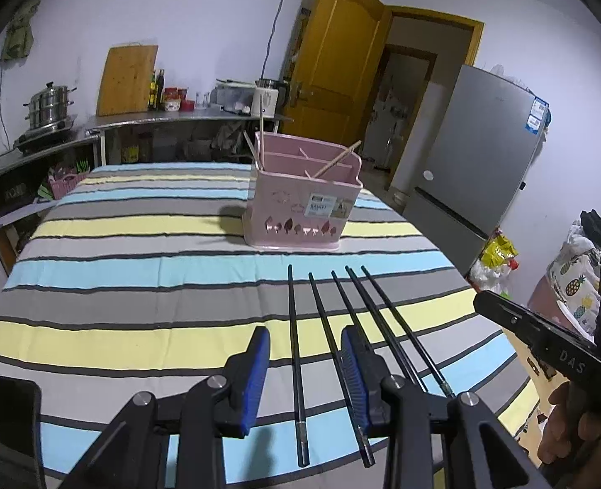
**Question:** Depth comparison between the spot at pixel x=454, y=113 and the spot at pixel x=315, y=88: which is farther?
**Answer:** The spot at pixel x=315, y=88.

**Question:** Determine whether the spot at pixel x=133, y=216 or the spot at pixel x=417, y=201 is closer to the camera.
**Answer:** The spot at pixel x=133, y=216.

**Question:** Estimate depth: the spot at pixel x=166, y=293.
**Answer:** 24.6cm.

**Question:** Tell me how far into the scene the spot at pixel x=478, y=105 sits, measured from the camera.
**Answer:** 86.5cm.

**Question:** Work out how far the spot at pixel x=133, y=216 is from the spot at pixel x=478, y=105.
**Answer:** 137.6cm.

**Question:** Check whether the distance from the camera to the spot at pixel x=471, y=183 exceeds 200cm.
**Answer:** No.

